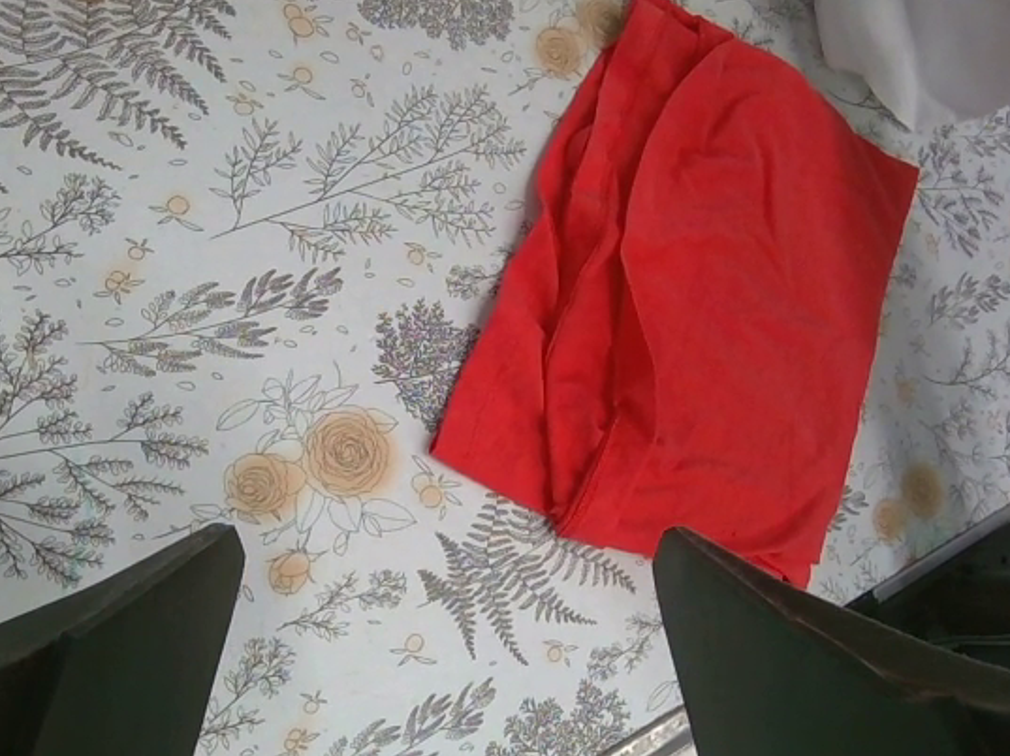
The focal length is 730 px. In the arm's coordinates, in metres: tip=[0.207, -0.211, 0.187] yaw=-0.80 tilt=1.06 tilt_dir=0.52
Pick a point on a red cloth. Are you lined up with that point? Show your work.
Red cloth: at (666, 373)
Where the gripper would land if lowered vertically: (275, 543)
Gap right in the image ≈ 0.188 m
Gap up in the image ≈ 0.088 m
Image right, in the arm's axes = (cos(yaw), sin(yaw)) = (cos(-0.80), sin(-0.80)) = (0.697, -0.717)
Image up, in the arm's axes = (-sin(yaw), cos(yaw)) = (0.717, 0.697)
Move = gap right * image right + gap up * image up = 0.188 * (0.697, -0.717) + 0.088 * (0.717, 0.697) = (0.194, -0.073) m
New position = tip + move = (0.207, -0.211) + (0.194, -0.073) = (0.401, -0.284) m
Length of the move = sqrt(0.194^2 + (-0.073)^2) = 0.207 m
Lined up (within 0.02 m)? 0.207 >= 0.02, so no
